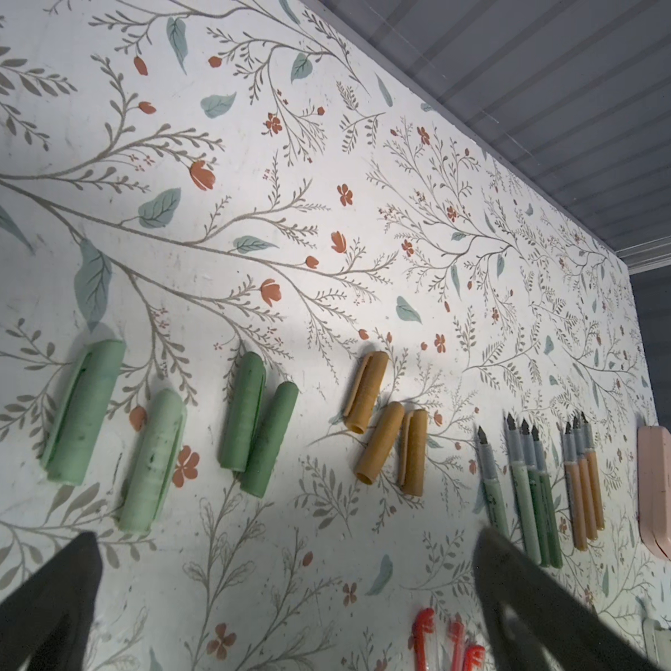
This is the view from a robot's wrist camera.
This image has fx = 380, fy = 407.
If the gripper were to line up with the pen cap at <85, 401>, would it shift left or right? Tell me briefly.
=> Left.
remaining end effector advance to the pen cap at <85, 401> in centimetres? Tell me briefly.
=> Approximately 6.4 centimetres.
